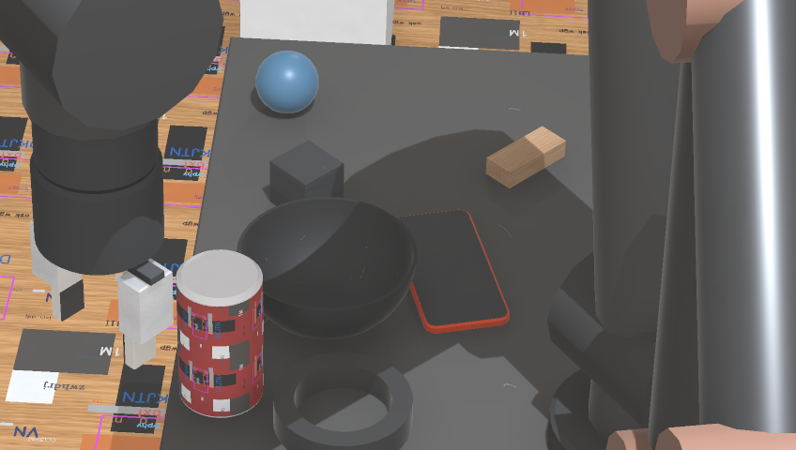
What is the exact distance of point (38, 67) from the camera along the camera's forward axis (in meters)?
1.395

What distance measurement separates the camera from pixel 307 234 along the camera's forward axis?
2134 mm

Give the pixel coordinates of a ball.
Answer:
(286, 82)

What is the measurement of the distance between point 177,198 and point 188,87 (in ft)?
7.377

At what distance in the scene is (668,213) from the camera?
1.618 m

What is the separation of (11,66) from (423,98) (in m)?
1.694

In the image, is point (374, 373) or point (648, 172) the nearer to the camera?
point (648, 172)

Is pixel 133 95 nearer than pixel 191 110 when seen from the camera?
Yes

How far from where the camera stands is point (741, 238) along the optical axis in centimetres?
142.4

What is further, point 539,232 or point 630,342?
point 539,232

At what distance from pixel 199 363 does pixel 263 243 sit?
175 mm

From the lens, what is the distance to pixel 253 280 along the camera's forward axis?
194.6cm

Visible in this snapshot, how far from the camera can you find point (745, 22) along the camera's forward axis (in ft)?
4.828

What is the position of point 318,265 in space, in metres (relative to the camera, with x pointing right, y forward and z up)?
(-0.066, 2.136, -0.034)

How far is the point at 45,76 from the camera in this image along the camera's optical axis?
4.564 ft

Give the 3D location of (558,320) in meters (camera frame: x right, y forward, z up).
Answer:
(0.120, 1.924, -0.071)

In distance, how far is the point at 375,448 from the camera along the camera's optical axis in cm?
195.9

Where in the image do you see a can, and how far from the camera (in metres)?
(220,333), 1.945 metres

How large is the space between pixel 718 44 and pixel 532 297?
678 mm
